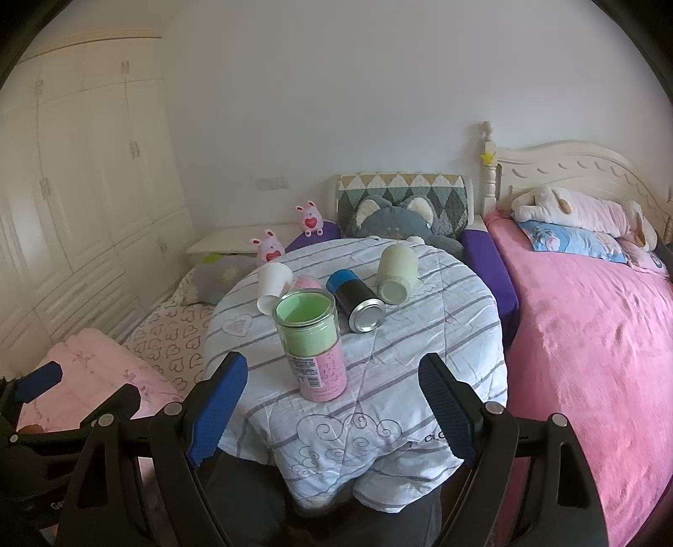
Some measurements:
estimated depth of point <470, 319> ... 382mm
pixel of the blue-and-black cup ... <356, 301>
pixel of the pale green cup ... <397, 274>
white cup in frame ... Yes
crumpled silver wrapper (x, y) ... Not visible
